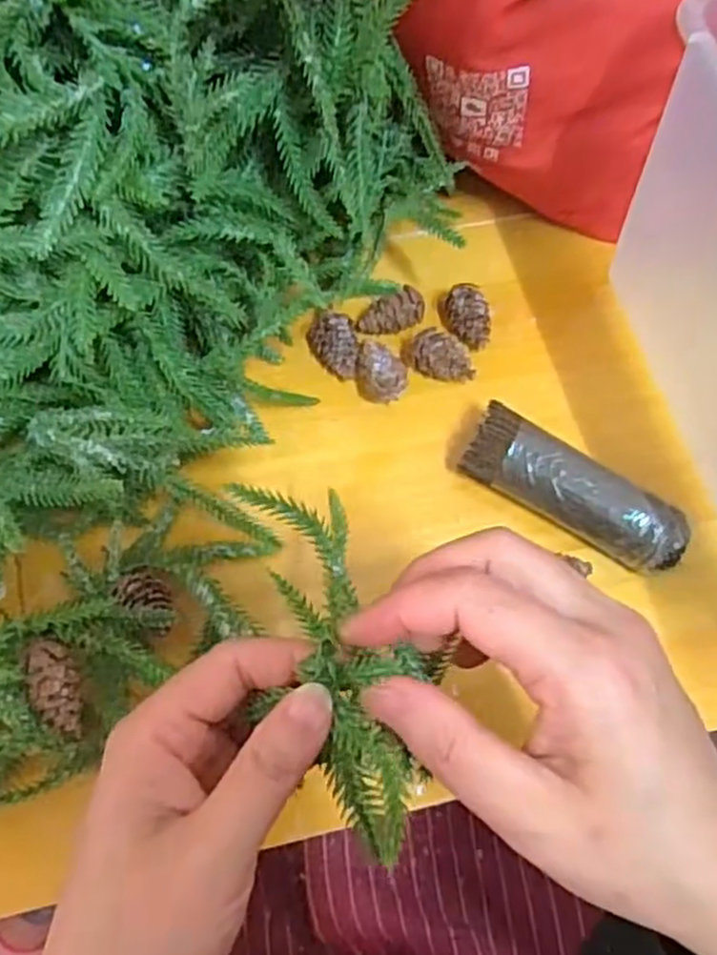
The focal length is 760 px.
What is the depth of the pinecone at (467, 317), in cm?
40.6
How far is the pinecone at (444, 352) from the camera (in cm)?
39.4
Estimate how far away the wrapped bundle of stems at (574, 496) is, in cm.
36.9
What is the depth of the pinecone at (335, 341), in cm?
39.8
